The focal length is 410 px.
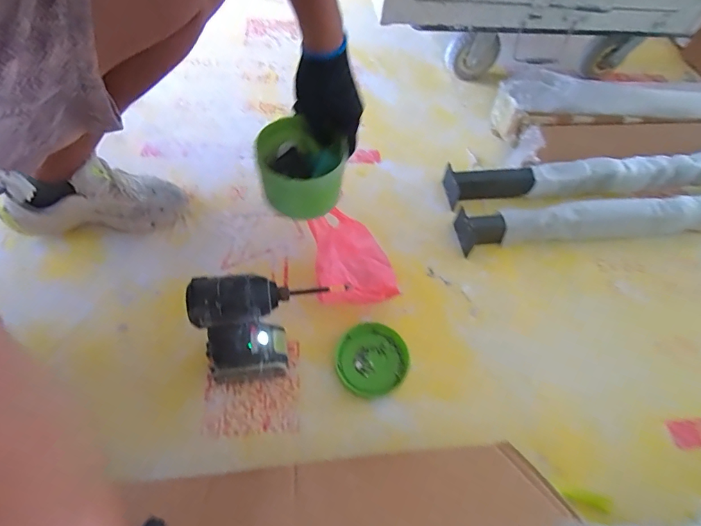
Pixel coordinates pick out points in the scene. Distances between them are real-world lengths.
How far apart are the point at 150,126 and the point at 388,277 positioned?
2.036ft

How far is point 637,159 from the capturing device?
0.85 metres

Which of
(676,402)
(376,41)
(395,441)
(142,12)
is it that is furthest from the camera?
(376,41)

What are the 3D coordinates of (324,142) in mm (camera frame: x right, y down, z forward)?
(-37, -169, 577)

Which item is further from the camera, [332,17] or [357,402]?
[357,402]

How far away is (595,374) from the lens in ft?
2.28

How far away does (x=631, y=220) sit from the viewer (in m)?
0.83

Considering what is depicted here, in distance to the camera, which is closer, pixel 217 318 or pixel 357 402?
pixel 217 318

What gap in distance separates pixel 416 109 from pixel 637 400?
0.76 m

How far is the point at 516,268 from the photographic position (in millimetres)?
796

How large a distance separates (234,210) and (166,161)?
0.20 meters

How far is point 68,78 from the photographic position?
0.44 meters

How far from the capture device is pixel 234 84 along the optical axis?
99.3 centimetres

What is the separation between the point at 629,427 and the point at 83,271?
3.021 ft

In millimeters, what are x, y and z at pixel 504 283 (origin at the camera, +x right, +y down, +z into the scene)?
(292, 39, 777)

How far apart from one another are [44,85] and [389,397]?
0.59 m

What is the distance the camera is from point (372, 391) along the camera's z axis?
64.6 centimetres

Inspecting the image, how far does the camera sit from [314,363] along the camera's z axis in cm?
66.2

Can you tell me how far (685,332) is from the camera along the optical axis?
2.491ft

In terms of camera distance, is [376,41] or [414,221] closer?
[414,221]

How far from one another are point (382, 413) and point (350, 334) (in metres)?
0.13

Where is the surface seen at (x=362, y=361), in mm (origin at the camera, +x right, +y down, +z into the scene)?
(20, 161, 669)

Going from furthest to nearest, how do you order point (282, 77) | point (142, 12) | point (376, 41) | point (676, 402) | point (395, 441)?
point (376, 41), point (282, 77), point (676, 402), point (395, 441), point (142, 12)
